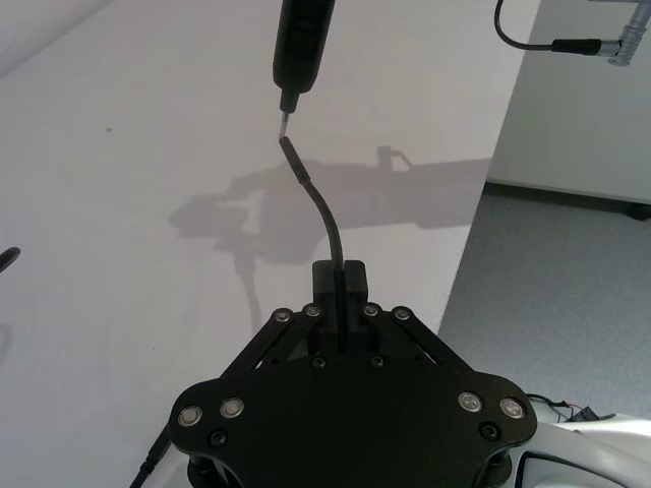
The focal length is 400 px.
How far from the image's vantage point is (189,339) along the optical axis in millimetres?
283

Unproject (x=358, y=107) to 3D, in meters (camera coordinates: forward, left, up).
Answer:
(0.397, -0.034, 0.138)

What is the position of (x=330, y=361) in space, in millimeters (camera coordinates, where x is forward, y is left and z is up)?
(112, -2, -32)

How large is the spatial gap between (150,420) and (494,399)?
0.785 feet

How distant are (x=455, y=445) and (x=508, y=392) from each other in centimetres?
2.2

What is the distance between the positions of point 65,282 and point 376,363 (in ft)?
0.976

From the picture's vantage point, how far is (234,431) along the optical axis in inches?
3.72

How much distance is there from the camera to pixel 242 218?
32.9cm

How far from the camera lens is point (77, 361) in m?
0.286

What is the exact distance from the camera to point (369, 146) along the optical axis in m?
0.365

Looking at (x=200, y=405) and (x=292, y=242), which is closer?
(x=200, y=405)

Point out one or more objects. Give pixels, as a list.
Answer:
- black data cable (329,218)

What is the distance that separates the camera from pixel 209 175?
0.354m

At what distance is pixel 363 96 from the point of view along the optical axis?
40.7cm

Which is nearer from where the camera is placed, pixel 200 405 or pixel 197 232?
pixel 200 405

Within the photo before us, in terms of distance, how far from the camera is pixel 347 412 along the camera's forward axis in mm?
98

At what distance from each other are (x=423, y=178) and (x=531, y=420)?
268 millimetres
